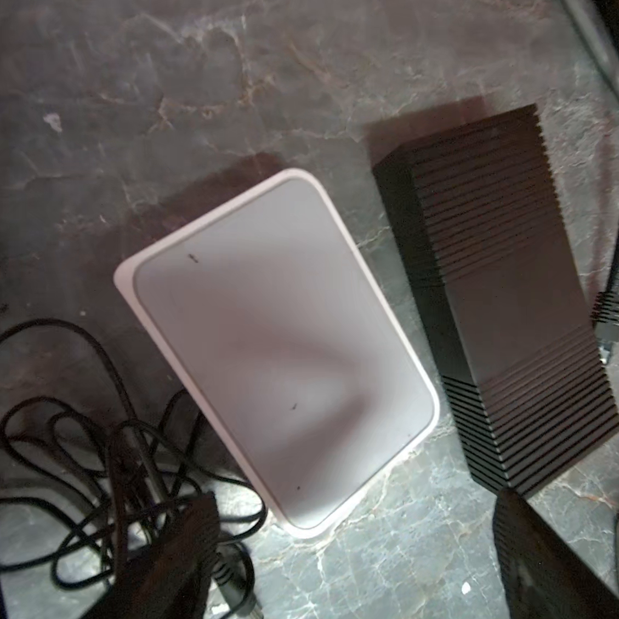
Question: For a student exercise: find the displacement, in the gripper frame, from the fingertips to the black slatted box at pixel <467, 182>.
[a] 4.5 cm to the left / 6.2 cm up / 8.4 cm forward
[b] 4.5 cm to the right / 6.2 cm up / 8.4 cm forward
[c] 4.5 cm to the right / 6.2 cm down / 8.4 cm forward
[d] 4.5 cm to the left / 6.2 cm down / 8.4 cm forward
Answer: b

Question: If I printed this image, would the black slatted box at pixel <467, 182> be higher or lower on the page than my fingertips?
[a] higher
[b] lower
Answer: a

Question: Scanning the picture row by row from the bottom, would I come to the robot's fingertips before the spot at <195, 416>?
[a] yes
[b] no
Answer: a

